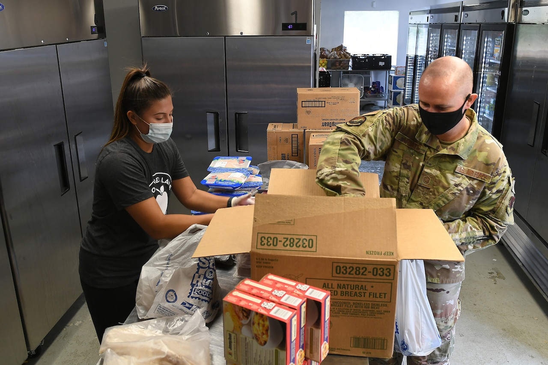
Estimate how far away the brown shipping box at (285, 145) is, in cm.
285.7
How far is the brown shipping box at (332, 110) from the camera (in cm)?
279.3
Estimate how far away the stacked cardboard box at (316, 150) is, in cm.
258.8
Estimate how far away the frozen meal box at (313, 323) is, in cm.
102.5
